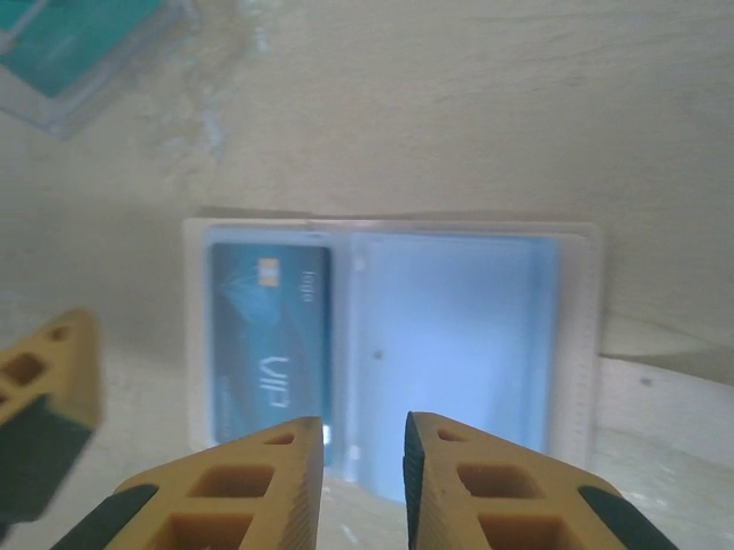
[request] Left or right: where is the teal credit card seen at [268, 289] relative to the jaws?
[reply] left
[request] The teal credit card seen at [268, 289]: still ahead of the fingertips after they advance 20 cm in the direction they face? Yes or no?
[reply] no
